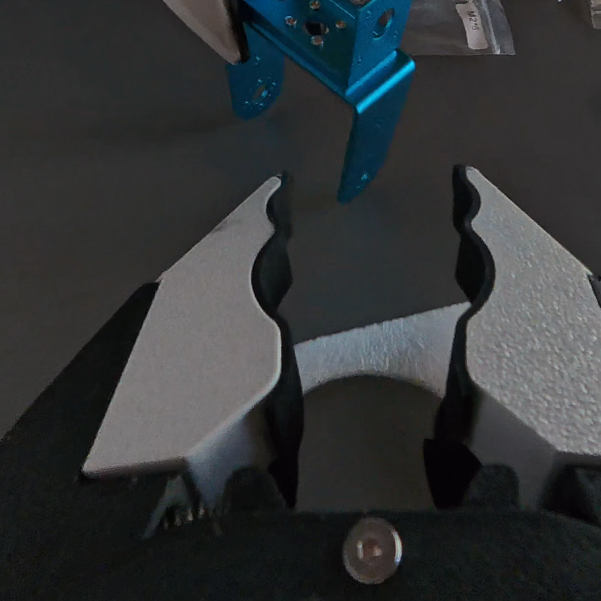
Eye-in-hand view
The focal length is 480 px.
quick q: the point at <452, 321> under 10 centimeters from the cam? Yes or no?
Answer: No
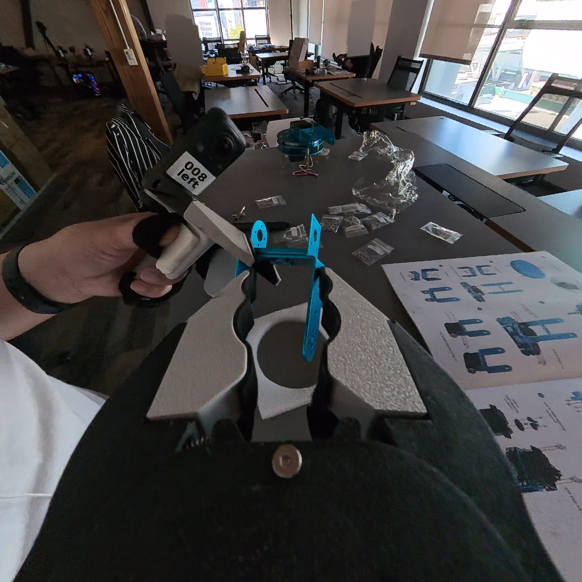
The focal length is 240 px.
quick q: the point at <281, 416> under 55 centimeters from the cam? Yes or no?
Answer: Yes
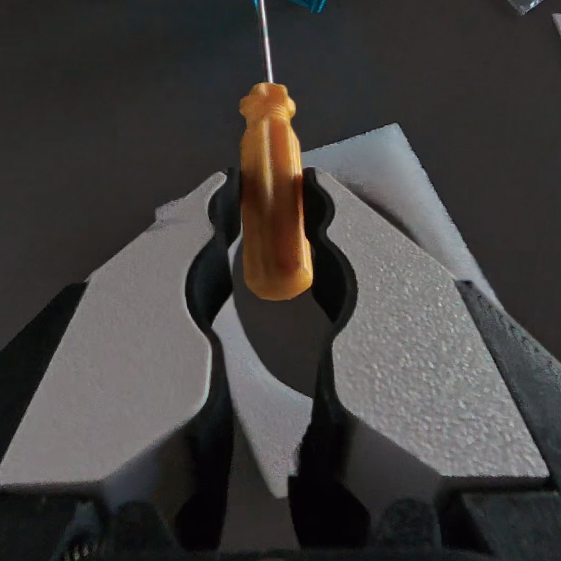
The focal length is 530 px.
quick q: the point at <376, 440> under 20 centimeters from the cam? Yes or no?
Answer: Yes
